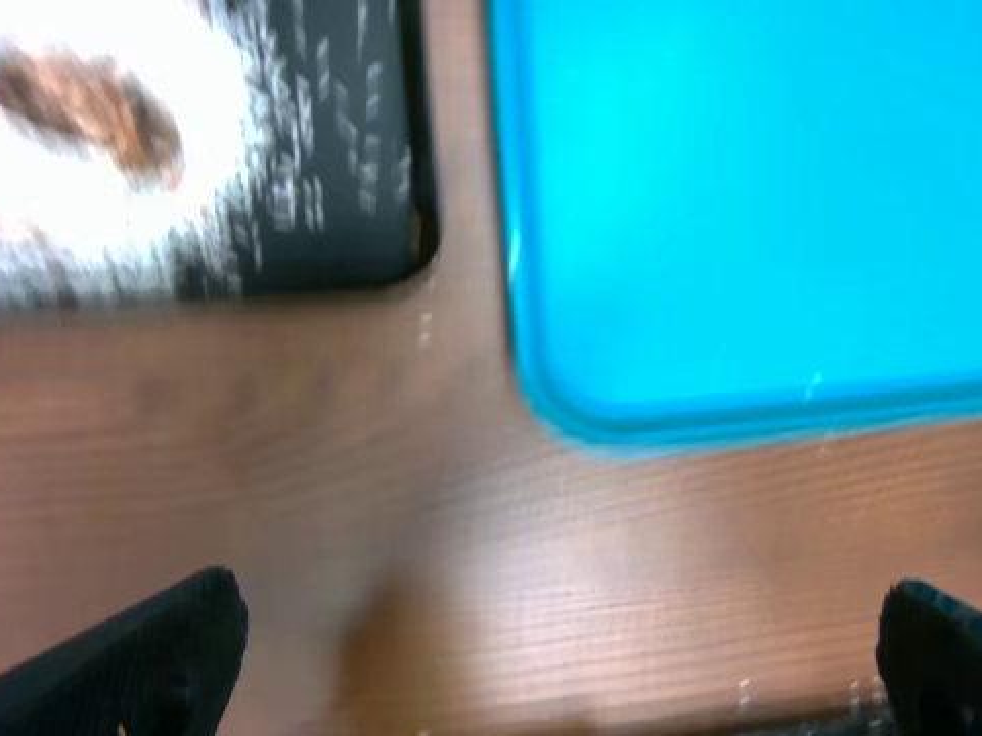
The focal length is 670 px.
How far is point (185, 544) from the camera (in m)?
0.291
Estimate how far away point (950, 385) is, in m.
0.342
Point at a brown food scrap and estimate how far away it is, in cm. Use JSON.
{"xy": [82, 103], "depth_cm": 24.5}
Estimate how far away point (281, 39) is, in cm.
25.4
